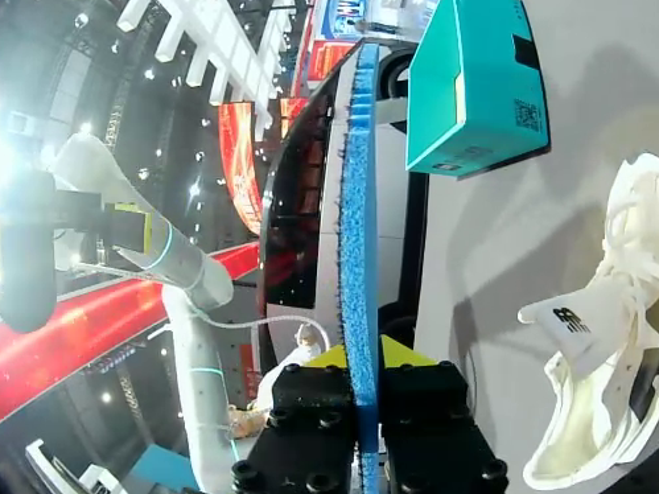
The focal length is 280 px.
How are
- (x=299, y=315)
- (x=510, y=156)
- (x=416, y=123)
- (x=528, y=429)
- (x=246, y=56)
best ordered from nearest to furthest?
1. (x=528, y=429)
2. (x=510, y=156)
3. (x=416, y=123)
4. (x=299, y=315)
5. (x=246, y=56)

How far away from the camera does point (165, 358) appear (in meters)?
5.199

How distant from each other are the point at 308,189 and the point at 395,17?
442.2 centimetres

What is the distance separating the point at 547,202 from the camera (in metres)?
0.295

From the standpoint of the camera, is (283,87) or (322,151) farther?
(283,87)

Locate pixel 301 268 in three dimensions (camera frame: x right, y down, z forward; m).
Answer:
(-0.272, 0.210, 2.722)

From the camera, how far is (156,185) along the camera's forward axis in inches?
187.94

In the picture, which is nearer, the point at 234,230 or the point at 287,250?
the point at 287,250

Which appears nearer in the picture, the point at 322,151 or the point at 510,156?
the point at 510,156

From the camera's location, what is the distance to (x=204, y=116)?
5462 millimetres

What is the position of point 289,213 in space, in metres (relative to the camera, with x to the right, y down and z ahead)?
(-0.382, -0.319, 2.652)

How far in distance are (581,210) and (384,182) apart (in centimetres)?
238.0

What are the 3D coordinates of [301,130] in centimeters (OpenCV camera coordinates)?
(-28.8, -110.5, 250.6)

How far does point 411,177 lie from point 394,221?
17.67 inches

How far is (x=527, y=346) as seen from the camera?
318mm

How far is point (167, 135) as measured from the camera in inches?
186.36

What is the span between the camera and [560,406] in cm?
14.4

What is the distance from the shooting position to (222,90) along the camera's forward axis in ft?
18.064

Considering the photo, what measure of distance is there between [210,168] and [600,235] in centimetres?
636.6

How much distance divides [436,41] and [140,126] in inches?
221.47

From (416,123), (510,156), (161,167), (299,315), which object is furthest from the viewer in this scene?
(161,167)

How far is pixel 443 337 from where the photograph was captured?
684mm

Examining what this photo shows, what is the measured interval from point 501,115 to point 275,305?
2.673m
